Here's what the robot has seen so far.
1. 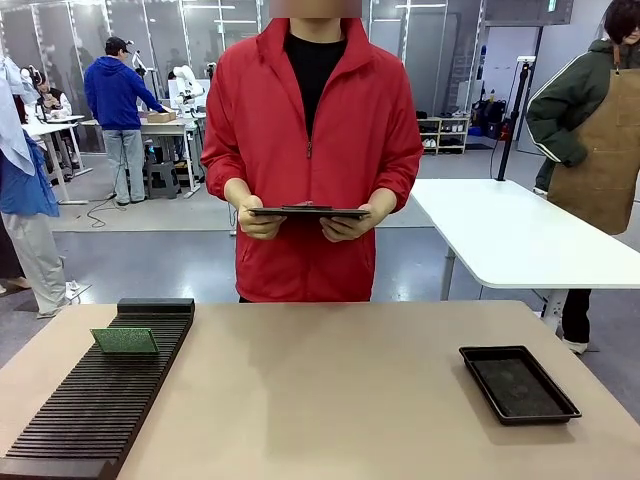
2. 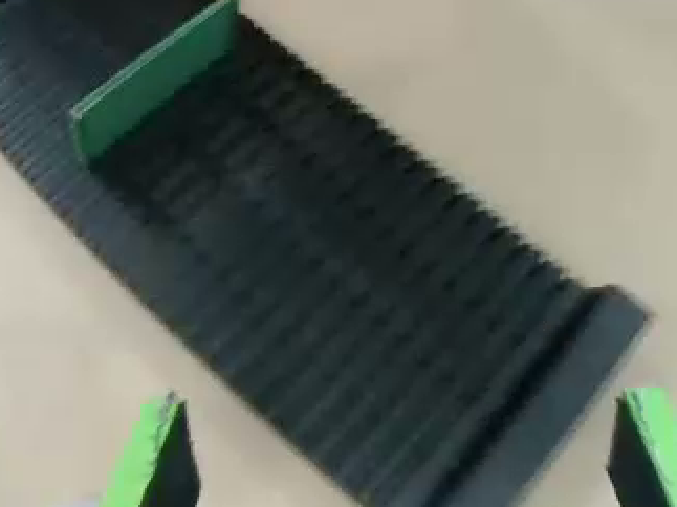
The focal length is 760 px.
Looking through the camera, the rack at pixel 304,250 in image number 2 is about 422 mm away.
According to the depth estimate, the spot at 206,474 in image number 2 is 382 mm from the camera.
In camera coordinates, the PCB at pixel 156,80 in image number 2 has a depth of 424 mm.
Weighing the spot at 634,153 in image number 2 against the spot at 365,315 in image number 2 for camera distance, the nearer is the spot at 365,315 in image number 2.
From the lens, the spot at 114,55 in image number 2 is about 464 mm away.
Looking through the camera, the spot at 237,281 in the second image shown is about 412 mm away.
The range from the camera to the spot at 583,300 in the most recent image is 414 mm.
